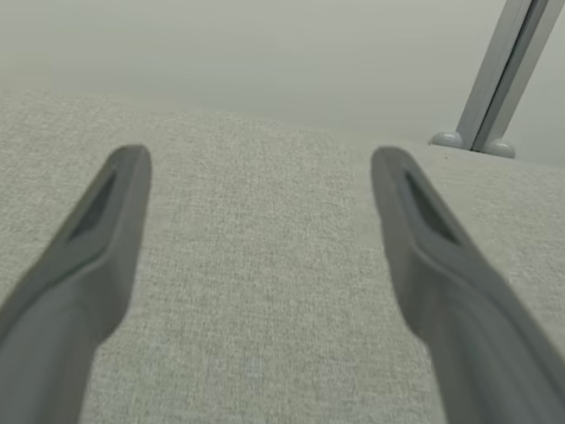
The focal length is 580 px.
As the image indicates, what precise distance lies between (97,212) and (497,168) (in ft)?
1.285

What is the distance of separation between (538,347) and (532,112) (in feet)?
2.413

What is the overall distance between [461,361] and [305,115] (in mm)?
679

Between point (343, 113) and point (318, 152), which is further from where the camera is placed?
point (343, 113)

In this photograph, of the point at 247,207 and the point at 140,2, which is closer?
the point at 247,207

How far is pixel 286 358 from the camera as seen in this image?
0.815 feet

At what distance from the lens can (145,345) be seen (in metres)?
0.242

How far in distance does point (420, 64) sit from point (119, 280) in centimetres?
66.3

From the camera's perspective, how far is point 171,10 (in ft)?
2.179

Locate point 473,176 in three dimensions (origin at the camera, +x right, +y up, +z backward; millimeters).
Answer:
(133, 26, -408)

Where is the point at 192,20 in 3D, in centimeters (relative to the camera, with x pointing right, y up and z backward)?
(-10.7, 22.8, -67.1)

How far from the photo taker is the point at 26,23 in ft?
2.239

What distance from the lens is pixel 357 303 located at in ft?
0.915

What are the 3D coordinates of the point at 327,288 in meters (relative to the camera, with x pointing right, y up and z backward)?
(0.021, -0.035, -0.283)

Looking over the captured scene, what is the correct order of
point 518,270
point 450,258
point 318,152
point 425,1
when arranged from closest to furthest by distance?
1. point 450,258
2. point 518,270
3. point 318,152
4. point 425,1

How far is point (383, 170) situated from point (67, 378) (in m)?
0.058

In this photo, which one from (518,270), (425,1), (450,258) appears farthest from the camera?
(425,1)

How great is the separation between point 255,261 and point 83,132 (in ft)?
0.515

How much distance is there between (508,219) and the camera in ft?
1.193

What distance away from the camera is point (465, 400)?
72 mm

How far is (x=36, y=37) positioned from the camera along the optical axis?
69.3 centimetres

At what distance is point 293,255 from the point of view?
0.298 metres

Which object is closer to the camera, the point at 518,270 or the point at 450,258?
the point at 450,258
